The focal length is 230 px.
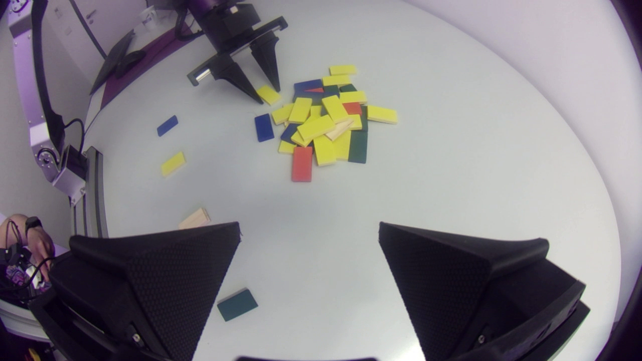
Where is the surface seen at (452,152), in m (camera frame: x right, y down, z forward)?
(0.183, -0.022, 0.260)

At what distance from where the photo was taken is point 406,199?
239 mm

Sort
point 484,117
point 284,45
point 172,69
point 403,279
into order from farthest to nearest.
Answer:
point 172,69 > point 284,45 > point 484,117 > point 403,279

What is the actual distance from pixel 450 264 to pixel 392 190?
0.642 feet

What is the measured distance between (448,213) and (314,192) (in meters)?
0.16

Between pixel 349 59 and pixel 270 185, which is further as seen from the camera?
pixel 349 59

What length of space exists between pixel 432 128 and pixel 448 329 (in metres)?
0.28

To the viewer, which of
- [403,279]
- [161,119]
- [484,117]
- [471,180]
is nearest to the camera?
[403,279]

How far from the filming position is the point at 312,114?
294 mm

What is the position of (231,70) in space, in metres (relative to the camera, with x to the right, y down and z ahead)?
(-0.106, -0.130, 0.270)

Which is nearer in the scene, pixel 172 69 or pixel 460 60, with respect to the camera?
pixel 460 60

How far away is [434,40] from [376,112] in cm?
29.2

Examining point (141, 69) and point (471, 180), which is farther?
point (141, 69)

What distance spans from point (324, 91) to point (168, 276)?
1.026ft

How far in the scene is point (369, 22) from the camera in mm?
432

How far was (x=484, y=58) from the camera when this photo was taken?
1.173ft

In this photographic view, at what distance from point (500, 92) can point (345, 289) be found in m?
0.43

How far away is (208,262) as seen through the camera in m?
0.08

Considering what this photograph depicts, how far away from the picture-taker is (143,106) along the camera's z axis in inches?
15.03

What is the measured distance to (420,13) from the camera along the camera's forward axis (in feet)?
1.51

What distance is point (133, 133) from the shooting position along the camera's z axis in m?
0.34

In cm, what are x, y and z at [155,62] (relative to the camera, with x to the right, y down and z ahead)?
(-42.6, -29.0, 46.7)

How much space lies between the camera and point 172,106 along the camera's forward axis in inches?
14.24
